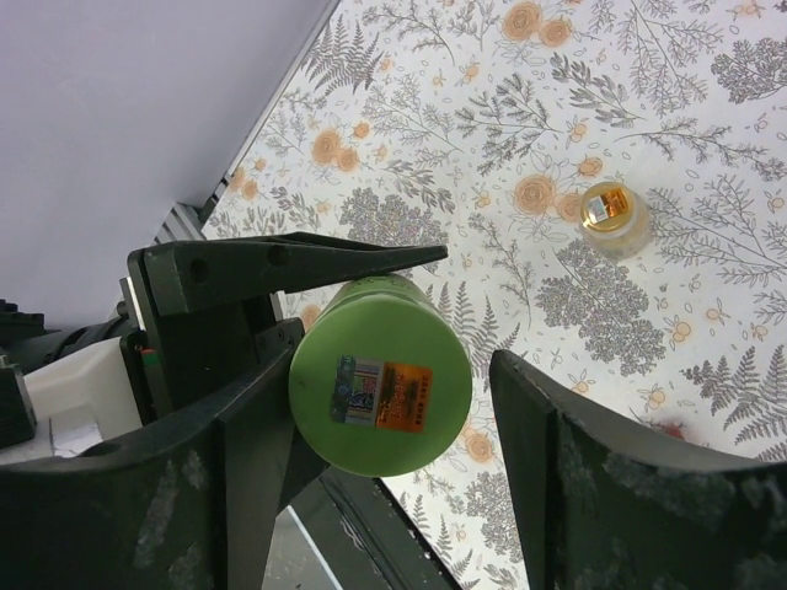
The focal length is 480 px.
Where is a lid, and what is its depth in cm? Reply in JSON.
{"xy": [608, 203], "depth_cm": 34.3}
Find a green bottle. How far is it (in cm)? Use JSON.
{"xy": [381, 375], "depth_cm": 12.6}
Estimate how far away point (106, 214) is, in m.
0.70
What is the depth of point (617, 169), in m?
0.43
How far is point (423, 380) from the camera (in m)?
0.13
